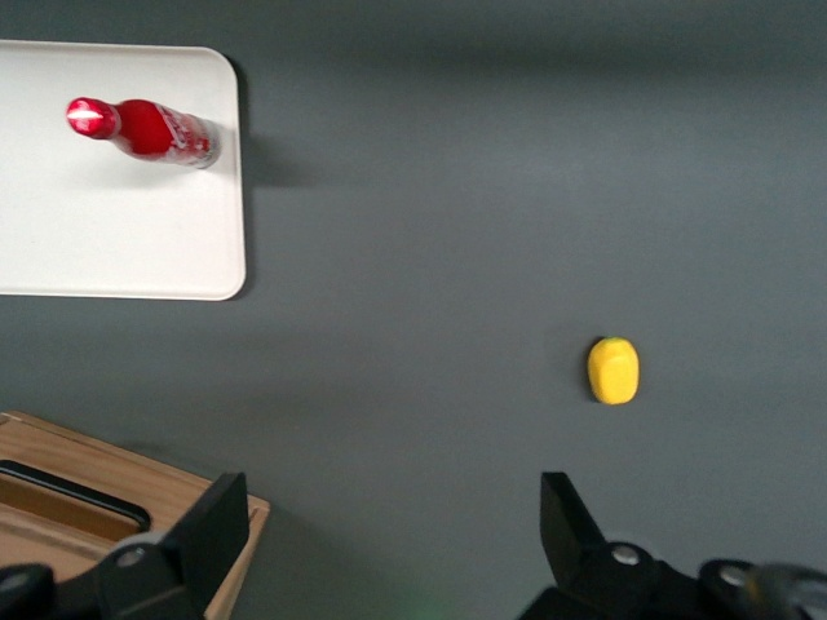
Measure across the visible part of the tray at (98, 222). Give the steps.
True size ≈ 26.8 cm
Edges: (122, 45), (122, 296)
Apparent size = 296 − 45 = 251 px
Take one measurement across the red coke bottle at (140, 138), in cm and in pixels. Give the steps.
True size ≈ 4.8 cm
Edges: (134, 157), (152, 103)
Apparent size = √((152 − 134)² + (157 − 103)²) = 57 px
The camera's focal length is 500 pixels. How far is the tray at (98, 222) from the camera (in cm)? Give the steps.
Distance from the camera = focal length × true size / apparent size = 500 × 26.8 / 251 = 53.4 cm
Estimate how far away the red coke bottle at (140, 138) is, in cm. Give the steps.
Distance from the camera = focal length × true size / apparent size = 500 × 4.8 / 57 = 42.1 cm
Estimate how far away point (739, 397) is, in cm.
60.2
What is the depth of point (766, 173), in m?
0.55
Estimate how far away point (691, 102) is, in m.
0.53
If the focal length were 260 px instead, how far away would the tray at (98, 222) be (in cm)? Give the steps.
Distance from the camera = focal length × true size / apparent size = 260 × 26.8 / 251 = 27.8 cm
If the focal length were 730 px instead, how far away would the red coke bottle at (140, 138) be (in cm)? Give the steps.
Distance from the camera = focal length × true size / apparent size = 730 × 4.8 / 57 = 61.5 cm
